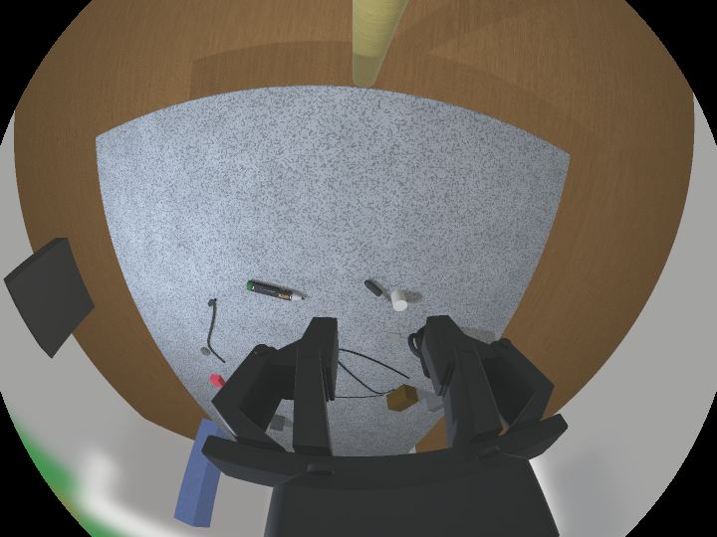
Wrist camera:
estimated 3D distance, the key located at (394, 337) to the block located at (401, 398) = 20.7 centimetres.
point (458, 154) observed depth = 28.8 centimetres.
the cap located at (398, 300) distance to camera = 37.6 centimetres.
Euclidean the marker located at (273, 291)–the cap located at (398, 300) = 20.9 centimetres.
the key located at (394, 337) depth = 45.7 centimetres.
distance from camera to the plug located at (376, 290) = 38.7 centimetres.
